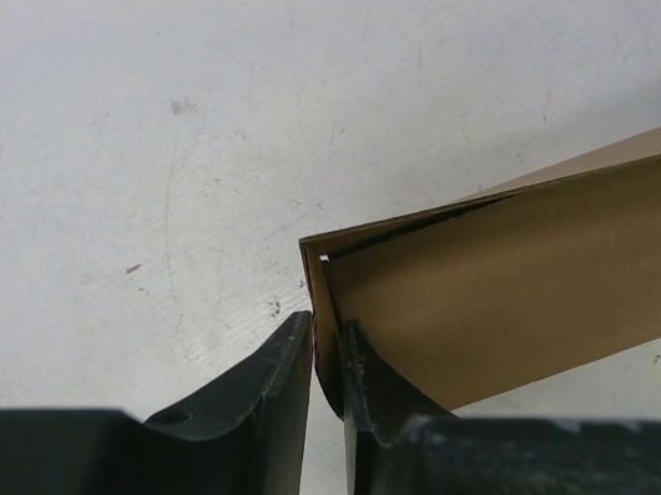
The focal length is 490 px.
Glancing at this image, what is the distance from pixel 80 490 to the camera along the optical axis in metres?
0.030

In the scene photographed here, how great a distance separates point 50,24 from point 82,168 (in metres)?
0.127

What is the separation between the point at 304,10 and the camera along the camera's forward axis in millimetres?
385

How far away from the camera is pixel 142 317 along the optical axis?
1.172 feet

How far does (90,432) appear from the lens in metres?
0.032

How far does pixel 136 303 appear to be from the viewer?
35.9 cm

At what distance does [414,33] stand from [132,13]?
8.79 inches

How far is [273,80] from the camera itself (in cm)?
37.8

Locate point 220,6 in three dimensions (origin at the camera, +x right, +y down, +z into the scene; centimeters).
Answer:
(-8.6, -18.8, 39.2)

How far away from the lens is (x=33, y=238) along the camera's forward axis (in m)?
0.376

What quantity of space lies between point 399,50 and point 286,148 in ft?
0.369

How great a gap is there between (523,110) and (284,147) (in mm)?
175

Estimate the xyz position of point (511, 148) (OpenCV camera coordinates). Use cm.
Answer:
(13.0, -7.0, 35.0)

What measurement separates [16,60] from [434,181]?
34.6 cm

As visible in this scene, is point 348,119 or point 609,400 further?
point 348,119

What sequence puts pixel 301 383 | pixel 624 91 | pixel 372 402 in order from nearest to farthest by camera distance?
pixel 372 402
pixel 301 383
pixel 624 91

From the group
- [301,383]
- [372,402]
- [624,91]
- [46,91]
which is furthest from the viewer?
[46,91]

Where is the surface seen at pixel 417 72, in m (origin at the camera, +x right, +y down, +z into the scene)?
(0.064, -0.129, 0.367)

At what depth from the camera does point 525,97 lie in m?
0.355

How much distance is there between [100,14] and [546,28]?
13.64 inches

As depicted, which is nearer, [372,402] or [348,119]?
[372,402]

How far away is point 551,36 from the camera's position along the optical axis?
361mm

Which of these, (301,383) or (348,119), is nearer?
(301,383)
